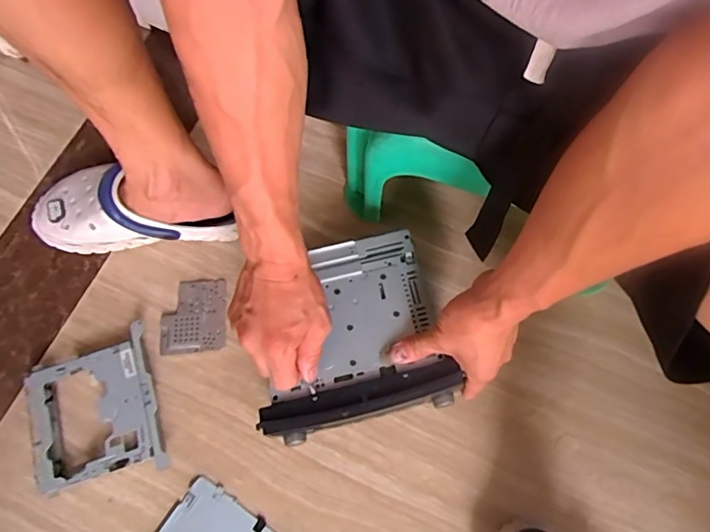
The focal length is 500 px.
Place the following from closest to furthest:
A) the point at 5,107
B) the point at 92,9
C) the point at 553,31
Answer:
the point at 553,31
the point at 92,9
the point at 5,107

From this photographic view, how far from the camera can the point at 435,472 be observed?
557 millimetres

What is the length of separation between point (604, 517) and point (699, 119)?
491 millimetres

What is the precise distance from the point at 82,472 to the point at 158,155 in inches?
13.47

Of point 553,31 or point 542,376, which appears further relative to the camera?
point 542,376

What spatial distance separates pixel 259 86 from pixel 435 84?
0.389ft

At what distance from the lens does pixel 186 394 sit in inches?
23.74

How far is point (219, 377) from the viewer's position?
0.609 meters

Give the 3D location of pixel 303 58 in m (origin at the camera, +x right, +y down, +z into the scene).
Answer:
(-0.036, -0.148, 0.362)

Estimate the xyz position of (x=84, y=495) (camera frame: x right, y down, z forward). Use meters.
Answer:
(-0.291, 0.249, 0.572)

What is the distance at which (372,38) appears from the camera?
34.9 cm

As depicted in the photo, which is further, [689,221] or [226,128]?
[226,128]

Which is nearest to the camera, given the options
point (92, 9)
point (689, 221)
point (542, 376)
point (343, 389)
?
point (689, 221)

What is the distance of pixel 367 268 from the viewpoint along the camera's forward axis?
0.533m

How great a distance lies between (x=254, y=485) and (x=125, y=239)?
1.067ft

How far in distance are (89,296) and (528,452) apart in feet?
1.843

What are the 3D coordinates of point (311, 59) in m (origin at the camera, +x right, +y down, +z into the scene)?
(-0.031, -0.151, 0.369)

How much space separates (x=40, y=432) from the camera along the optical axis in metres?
0.582

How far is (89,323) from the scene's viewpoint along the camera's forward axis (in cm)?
64.0

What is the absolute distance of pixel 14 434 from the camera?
0.596 metres

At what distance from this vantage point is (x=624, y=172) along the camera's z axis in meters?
0.234

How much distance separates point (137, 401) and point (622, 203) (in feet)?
1.759

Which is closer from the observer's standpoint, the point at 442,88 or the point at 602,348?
the point at 442,88
